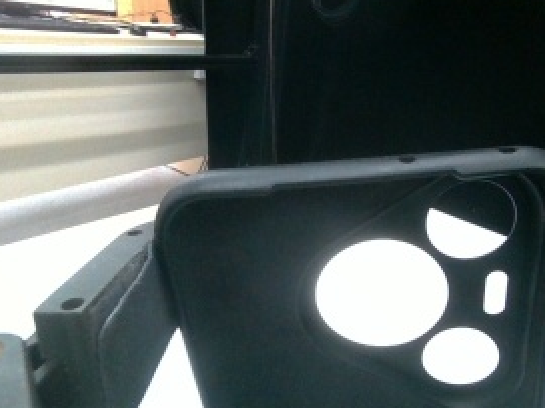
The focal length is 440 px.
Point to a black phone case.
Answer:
(371, 313)

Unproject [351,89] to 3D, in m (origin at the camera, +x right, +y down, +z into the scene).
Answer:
(0.284, -0.408, 1.525)

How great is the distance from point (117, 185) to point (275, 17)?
1.199m

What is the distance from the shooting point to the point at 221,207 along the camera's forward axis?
82 millimetres

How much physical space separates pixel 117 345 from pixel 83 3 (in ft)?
6.293

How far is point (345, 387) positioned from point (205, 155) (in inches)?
78.88

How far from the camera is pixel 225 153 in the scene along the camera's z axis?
158.3cm

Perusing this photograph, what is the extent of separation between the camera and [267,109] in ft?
5.083

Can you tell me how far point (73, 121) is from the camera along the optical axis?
1.529m

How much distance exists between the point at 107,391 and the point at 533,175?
3.19 inches

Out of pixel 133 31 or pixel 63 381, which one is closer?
pixel 63 381

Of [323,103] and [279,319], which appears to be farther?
[323,103]

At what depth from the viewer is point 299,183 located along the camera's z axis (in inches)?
3.04

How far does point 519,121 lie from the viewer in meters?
1.152

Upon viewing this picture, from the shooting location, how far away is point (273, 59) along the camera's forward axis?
58.23 inches

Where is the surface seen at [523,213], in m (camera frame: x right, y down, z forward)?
(0.048, 0.002, 0.078)

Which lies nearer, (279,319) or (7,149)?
(279,319)

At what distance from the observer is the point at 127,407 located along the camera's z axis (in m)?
0.073
